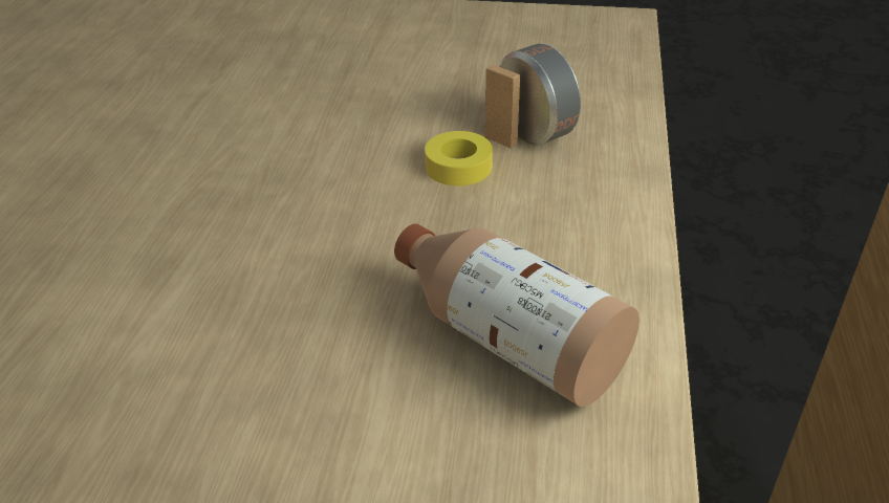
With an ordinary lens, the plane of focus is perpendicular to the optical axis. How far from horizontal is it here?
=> Around 51 deg
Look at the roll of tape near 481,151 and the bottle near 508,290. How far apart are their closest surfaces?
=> Around 4.4 inches
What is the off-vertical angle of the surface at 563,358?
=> Around 25 deg
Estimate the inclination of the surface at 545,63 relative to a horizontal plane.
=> Around 22 deg
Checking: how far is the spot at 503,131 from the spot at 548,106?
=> Around 2.2 inches
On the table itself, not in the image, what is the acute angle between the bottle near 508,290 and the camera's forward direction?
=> Around 47 deg
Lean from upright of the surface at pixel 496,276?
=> Around 65 deg
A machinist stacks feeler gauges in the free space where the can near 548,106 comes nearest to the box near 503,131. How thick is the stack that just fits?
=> Around 0.2 inches
